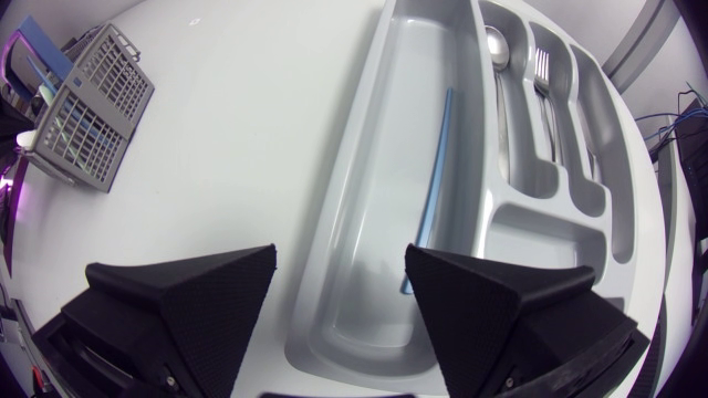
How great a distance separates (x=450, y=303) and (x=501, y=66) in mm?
249

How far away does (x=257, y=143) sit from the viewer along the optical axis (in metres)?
0.193

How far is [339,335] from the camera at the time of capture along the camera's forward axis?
13.8 centimetres

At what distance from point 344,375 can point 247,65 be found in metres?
0.276

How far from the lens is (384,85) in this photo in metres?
0.192

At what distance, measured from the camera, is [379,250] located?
15.9 cm

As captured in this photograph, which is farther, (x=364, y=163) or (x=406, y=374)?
(x=364, y=163)

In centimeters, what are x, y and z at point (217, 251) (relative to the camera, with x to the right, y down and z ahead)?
(-9.2, 4.8, 16.3)

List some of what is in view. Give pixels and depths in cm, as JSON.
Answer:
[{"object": "thin rod", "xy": [435, 189], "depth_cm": 17.0}, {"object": "fork", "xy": [543, 82], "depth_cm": 20.1}, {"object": "spoon", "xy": [500, 66], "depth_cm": 20.4}]

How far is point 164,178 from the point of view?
186 mm

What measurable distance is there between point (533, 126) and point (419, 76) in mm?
114

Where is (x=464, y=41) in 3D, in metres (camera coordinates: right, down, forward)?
(0.121, -0.146, 0.201)

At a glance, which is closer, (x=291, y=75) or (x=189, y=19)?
(x=291, y=75)

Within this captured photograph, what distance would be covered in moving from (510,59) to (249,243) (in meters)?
0.309

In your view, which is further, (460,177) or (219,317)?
(460,177)

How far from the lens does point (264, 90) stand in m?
0.213

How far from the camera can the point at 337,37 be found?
23.7 cm

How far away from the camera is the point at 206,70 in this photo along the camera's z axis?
23.2cm
